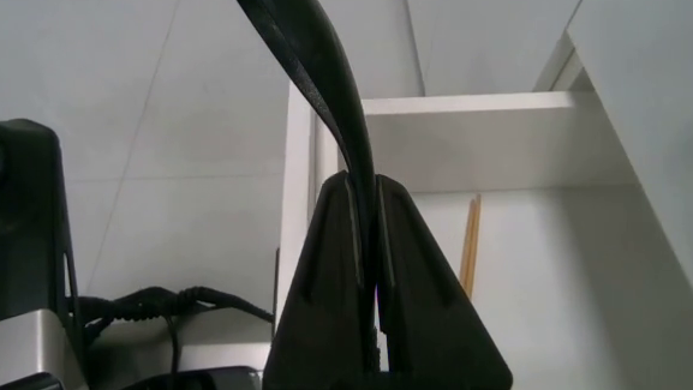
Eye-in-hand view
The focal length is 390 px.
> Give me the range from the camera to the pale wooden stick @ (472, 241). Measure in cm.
Around 42.7 centimetres.
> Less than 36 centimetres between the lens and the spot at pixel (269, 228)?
Nope
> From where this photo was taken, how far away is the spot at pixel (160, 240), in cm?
Roughly 85.0 centimetres from the viewpoint.
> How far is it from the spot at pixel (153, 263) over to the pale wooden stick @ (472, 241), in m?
Estimated: 0.685 metres.
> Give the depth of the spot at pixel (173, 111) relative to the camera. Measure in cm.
Estimated at 104.2 centimetres.
